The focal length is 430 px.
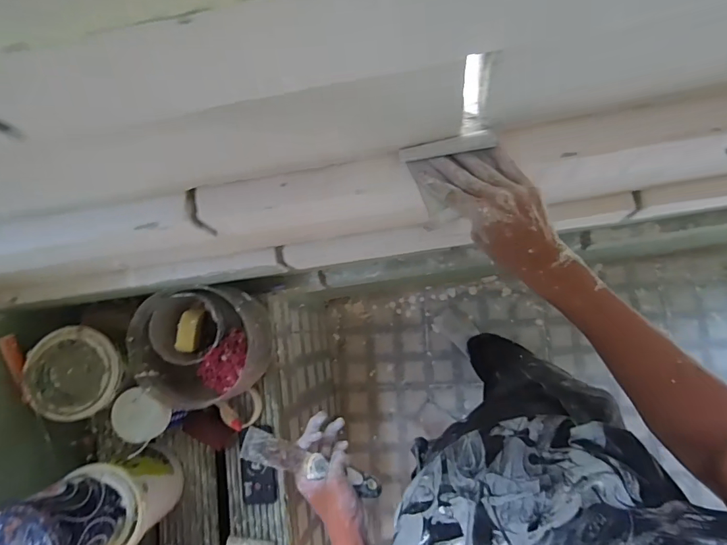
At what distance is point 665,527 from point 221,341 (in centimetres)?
81.0

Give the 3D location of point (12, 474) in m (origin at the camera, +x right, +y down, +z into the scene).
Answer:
(-0.679, 0.391, 0.867)

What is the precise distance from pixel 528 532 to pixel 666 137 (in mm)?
409

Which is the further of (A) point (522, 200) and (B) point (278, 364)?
(B) point (278, 364)

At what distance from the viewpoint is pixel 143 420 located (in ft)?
2.943

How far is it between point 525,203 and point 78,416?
90.4 centimetres

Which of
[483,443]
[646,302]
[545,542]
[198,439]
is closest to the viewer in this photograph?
[545,542]

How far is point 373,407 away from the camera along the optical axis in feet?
4.971

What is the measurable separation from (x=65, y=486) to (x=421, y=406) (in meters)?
1.016

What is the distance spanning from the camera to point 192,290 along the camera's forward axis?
0.892 m

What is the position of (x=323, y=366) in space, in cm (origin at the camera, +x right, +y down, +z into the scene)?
(-13.3, 31.5, 145.6)

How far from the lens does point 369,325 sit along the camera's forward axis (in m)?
1.561

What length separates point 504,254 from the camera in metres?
0.426

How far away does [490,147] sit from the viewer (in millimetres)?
446

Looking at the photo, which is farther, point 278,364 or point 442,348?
point 442,348

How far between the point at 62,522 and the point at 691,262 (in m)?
1.742

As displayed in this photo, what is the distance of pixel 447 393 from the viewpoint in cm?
148.1

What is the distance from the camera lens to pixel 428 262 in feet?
3.414

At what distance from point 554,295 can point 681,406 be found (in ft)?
0.492

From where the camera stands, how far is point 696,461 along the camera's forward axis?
0.389 m

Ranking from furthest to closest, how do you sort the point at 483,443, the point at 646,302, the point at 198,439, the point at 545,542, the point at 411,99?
the point at 646,302 > the point at 198,439 > the point at 483,443 > the point at 411,99 > the point at 545,542

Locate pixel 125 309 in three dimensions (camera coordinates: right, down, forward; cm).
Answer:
(-57.5, 8.8, 107.3)

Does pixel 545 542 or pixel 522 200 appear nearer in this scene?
pixel 545 542
